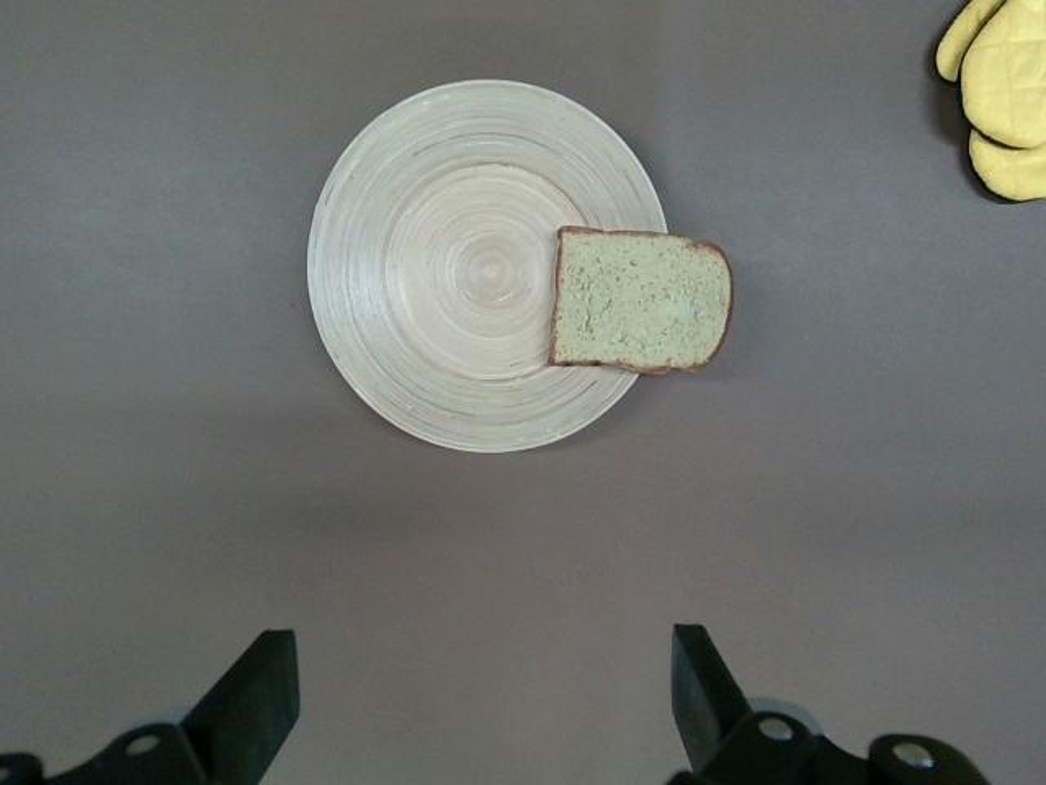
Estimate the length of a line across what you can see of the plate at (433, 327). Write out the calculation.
Actual size: about 30.8 cm
Edge pixels: (445, 448), (516, 81)
Apparent size = sqrt((516 - 445)^2 + (448 - 81)^2) = 374 px
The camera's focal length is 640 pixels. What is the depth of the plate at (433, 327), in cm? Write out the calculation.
Depth = focal length * actual size / apparent size = 640 * 30.8 / 374 = 52.7 cm
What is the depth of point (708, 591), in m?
0.589
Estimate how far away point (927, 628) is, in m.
0.588
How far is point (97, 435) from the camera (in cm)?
58.4
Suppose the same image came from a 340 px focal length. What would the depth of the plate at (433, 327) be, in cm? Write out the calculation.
Depth = focal length * actual size / apparent size = 340 * 30.8 / 374 = 28.0 cm
